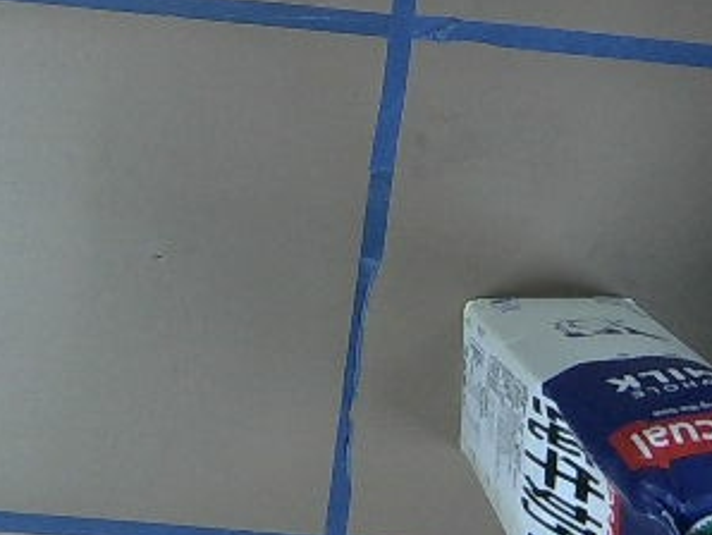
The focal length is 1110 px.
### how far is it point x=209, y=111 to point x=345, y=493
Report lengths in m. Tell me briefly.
roughly 0.184 meters

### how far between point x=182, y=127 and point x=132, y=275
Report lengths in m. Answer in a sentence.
I get 0.069 meters.

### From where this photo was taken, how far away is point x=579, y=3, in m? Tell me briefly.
Somewhere near 0.469 meters.

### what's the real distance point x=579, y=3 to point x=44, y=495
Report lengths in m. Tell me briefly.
0.318 meters

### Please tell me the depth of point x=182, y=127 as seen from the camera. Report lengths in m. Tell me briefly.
Around 0.464 meters.

